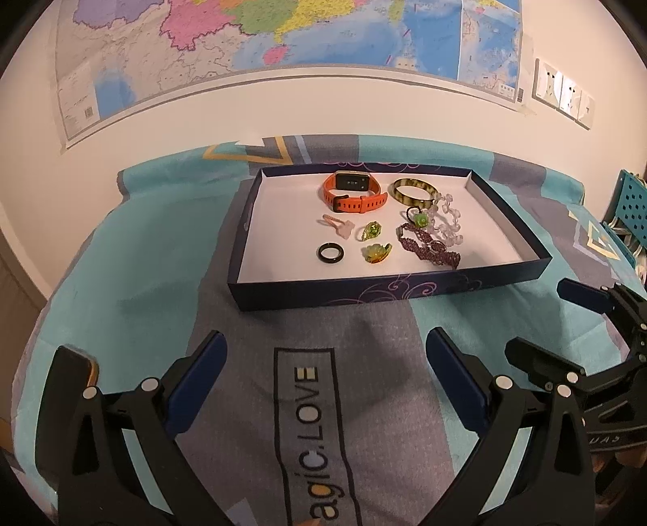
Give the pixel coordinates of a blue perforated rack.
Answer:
(631,202)

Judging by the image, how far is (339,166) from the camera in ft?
0.956

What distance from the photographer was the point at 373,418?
123mm

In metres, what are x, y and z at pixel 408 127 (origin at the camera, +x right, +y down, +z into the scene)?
(0.131, -0.211, 0.337)

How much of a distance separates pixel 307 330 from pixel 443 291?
0.111 metres

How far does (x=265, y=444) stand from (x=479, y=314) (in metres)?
0.181

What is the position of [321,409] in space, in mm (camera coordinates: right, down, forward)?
(-2, 87, 129)

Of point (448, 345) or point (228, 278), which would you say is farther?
point (228, 278)

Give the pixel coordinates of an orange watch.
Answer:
(352, 194)

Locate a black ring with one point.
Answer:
(330, 253)

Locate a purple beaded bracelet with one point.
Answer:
(428,250)

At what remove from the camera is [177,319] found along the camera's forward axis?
0.168 meters

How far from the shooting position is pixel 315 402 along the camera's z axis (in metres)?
0.131

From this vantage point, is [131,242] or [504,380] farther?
[131,242]

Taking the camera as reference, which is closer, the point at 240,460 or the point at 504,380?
the point at 504,380

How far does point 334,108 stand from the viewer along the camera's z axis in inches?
12.52

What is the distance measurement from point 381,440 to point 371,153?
355 mm

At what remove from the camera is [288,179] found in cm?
29.4

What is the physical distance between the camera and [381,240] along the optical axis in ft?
0.760

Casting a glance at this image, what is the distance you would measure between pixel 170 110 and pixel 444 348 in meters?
0.456

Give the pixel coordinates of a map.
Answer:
(282,36)

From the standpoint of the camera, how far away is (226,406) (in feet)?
0.410

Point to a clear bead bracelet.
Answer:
(447, 225)
